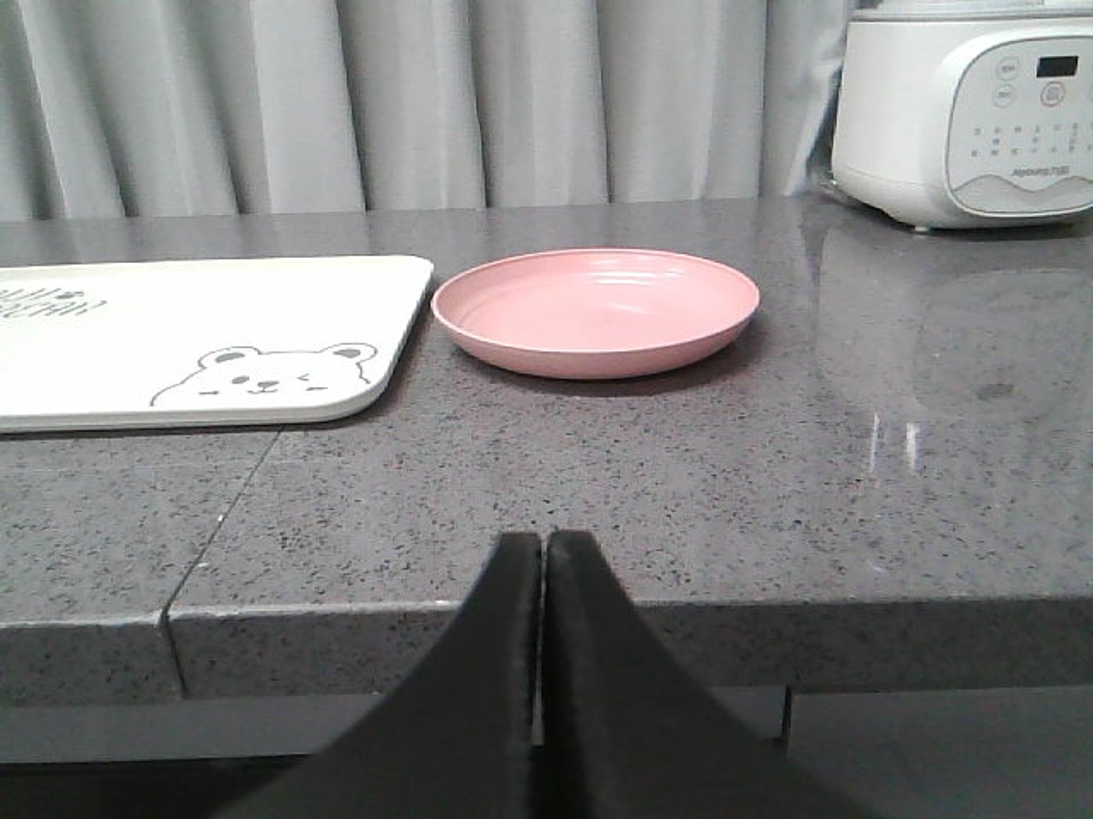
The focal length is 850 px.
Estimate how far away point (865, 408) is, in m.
0.428
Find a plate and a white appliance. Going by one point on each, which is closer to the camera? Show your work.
Plate: pixel (590, 314), depth ≈ 54.8 cm
White appliance: pixel (965, 98), depth ≈ 63.9 cm
Compare the depths: 54.8 < 63.9
Answer: plate
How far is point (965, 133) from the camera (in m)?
0.650
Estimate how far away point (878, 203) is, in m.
0.739
